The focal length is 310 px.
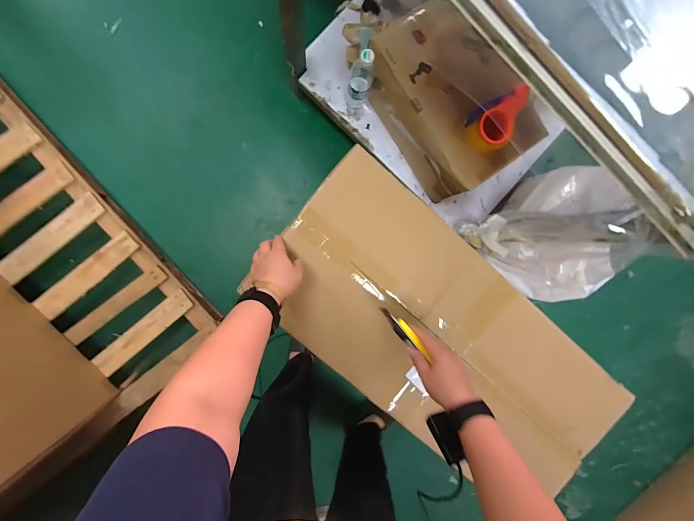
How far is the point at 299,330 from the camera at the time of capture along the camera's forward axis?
23.73 inches

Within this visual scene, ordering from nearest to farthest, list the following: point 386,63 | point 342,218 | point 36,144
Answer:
point 342,218 → point 386,63 → point 36,144

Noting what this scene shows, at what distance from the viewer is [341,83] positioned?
3.079 ft

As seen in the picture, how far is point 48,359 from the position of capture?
85.2 cm

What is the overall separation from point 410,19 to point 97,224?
1038 mm

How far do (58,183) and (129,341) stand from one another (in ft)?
1.657

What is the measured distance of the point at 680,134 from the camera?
1.206 ft

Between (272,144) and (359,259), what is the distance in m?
0.671

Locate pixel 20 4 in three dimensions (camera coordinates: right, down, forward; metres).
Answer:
(-1.022, -0.801, 0.982)

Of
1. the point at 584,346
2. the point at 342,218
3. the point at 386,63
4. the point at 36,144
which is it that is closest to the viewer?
the point at 342,218

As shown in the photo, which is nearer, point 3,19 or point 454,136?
point 454,136

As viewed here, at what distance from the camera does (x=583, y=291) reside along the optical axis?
0.741 meters

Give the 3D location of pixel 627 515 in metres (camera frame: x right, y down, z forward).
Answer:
(1.123, 1.017, 1.253)

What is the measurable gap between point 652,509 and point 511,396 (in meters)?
1.207

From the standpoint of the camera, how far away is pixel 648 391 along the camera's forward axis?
1263 millimetres

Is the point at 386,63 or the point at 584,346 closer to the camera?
the point at 386,63

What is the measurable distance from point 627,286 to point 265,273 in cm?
144.0

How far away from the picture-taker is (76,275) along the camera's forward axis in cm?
93.0

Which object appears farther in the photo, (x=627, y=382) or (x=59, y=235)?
(x=627, y=382)

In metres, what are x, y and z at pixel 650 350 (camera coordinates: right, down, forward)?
(1.233, 0.366, 1.275)

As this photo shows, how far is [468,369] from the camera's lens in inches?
26.32

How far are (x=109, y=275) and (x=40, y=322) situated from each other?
213mm

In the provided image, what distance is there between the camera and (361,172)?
59.8 centimetres
